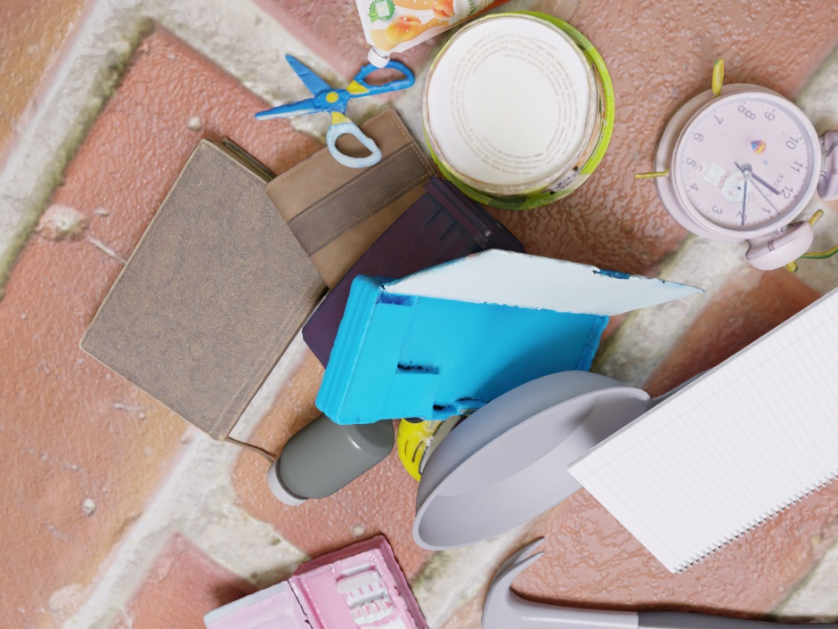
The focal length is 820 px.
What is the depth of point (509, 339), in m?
0.52
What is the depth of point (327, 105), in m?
0.61
